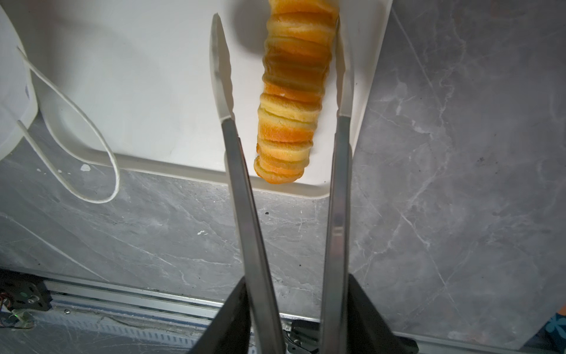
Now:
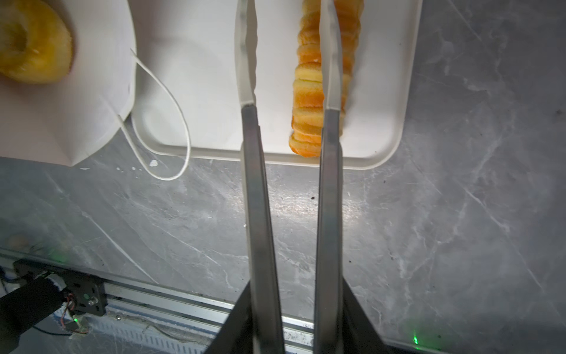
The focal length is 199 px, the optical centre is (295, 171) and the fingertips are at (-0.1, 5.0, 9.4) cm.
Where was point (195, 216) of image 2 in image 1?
[143, 222]
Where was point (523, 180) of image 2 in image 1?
[446, 210]
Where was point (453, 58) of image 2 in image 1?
[406, 99]
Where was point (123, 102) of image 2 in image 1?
[22, 106]
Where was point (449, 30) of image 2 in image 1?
[405, 71]
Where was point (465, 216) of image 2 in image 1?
[398, 234]
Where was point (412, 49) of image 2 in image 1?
[369, 85]
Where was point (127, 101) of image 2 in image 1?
[27, 107]
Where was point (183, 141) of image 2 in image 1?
[118, 149]
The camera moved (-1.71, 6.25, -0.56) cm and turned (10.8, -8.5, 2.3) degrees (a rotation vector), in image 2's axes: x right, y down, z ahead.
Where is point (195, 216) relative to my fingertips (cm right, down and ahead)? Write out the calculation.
Match in image 1: (143, 222)
Lens distortion: small
Corrected for the turn = (143, 222) rotated by (-10.8, 8.5, -2.3) degrees = (180, 263)
Disparity in y = 263 - 216 = 47 px
Pixels from centre = 263 - 171 = 92 px
Depth = (focal length * move down - pixels from centre * move ahead) / disparity = (199 * 6.25 - 92 * (-0.56)) / 47 = (1243.75 - (-51.52)) / 47 = 1295.27 / 47 = 27.6 cm
Right of the camera: about -14.0 cm
Down from the camera: about 5.8 cm
From the fingertips = (right, down, depth) - fingertips = (-14.0, 5.8, 27.6) - (-0.1, 5.0, 9.4) = (-13.9, 0.8, 18.2) cm
If I closed now, would that point be between the fingertips? no
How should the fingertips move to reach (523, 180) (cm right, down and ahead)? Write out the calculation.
Match in image 1: (446, 210)
Lens distortion: small
Corrected for the turn = (446, 210) rotated by (-10.8, 8.5, -2.3) degrees = (513, 252)
Disparity in y = 252 - 180 = 72 px
Pixels from centre = 252 - 171 = 81 px
Depth = (focal length * move down - pixels from centre * move ahead) / disparity = (199 * 6.25 - 81 * (-0.56)) / 72 = (1243.75 - (-45.36)) / 72 = 1289.11 / 72 = 17.9 cm
Right of the camera: about 20.7 cm
Down from the camera: about 0.8 cm
From the fingertips = (right, down, depth) - fingertips = (20.7, 0.8, 17.9) - (-0.1, 5.0, 9.4) = (20.8, -4.2, 8.5) cm
If I closed now, would that point be between the fingertips? no
